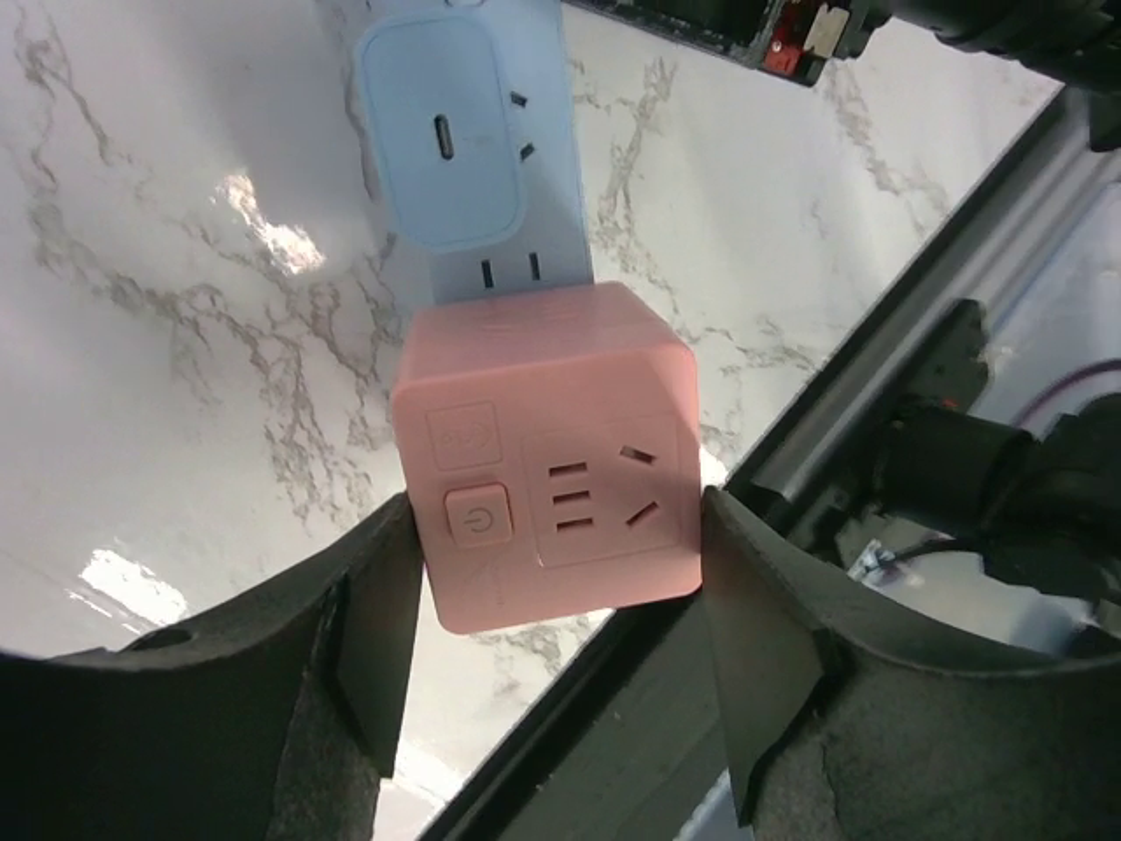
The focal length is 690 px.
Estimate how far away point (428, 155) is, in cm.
13.4
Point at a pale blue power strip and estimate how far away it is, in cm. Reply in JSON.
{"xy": [465, 86], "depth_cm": 13.2}
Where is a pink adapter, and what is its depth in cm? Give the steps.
Pixel: (547, 403)
Endpoints: (406, 477), (698, 429)
Size in the image = √((698 − 406)² + (477 − 429)²) = 296 px
Actual size ≈ 5.6 cm
Depth = focal length × actual size ÷ size in the image = 690 × 5.6 ÷ 296 = 13.1 cm
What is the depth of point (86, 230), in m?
0.15
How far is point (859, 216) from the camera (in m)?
0.32
